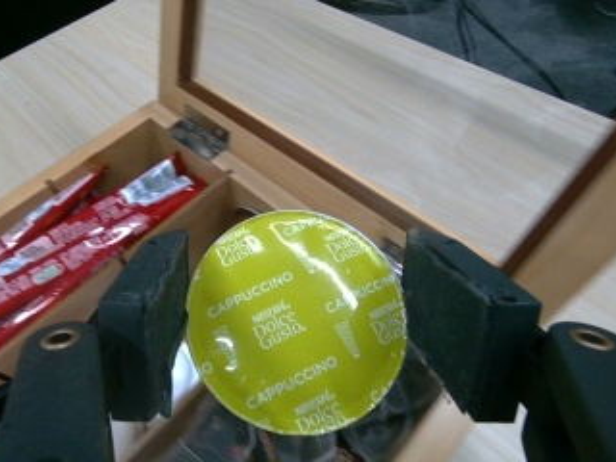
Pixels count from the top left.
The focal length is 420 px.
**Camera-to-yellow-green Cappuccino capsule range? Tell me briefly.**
Around 8.4 centimeters.

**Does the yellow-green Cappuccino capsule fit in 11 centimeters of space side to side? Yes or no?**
yes

